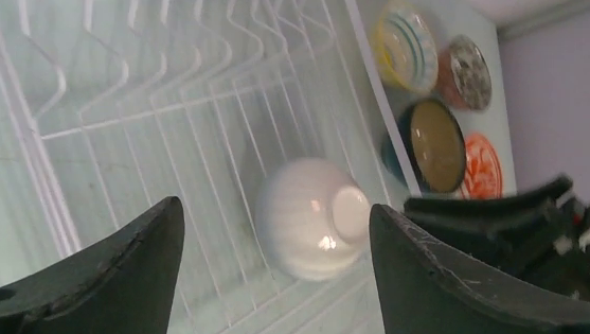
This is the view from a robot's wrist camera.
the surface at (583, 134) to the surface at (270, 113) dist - 632mm
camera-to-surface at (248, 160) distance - 452mm
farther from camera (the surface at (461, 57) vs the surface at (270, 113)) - the surface at (461, 57)
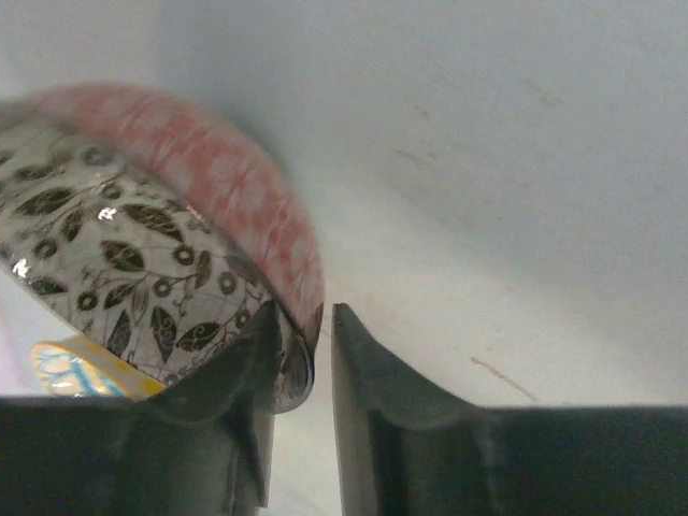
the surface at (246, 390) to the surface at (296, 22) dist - 97mm
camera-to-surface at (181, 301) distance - 180mm
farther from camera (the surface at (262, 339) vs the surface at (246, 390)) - the surface at (262, 339)
